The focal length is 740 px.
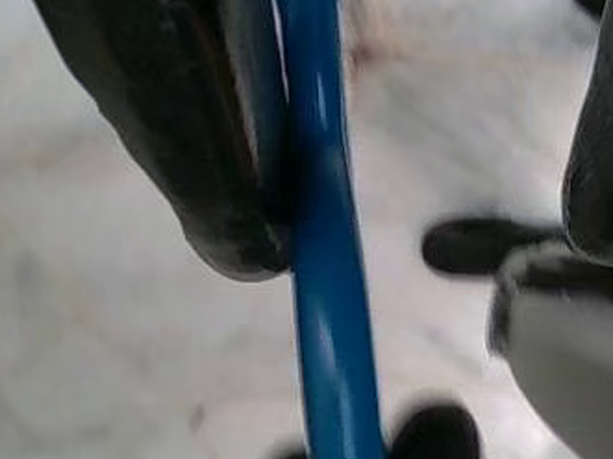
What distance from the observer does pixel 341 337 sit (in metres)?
0.095

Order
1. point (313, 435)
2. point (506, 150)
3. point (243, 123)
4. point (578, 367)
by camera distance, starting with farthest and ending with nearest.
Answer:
point (506, 150), point (578, 367), point (313, 435), point (243, 123)

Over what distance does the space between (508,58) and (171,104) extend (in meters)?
0.717

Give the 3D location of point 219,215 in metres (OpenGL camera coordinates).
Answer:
(-0.009, 0.001, -0.080)

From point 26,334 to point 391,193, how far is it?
0.452 m

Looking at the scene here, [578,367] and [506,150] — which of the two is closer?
[578,367]

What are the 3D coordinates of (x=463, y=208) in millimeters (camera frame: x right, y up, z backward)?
(164, 22, -757)

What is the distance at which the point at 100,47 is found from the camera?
6.3cm

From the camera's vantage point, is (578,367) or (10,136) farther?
(10,136)

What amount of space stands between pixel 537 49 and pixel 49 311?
0.602m

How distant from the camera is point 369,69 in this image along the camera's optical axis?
74.8 centimetres

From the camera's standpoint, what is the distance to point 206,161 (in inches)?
2.80

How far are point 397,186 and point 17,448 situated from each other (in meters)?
0.562

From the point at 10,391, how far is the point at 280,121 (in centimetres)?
90.1

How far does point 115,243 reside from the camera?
83.0cm

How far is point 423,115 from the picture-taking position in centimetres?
74.7

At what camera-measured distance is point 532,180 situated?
2.442 feet

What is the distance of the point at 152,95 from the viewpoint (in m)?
0.065

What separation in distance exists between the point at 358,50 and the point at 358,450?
2.261ft

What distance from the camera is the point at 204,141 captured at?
0.069 meters

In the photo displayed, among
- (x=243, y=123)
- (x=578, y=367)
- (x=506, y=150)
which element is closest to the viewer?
(x=243, y=123)

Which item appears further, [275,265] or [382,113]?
[382,113]

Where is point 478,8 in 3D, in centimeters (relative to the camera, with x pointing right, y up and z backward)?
(17.0, 21.6, -72.9)
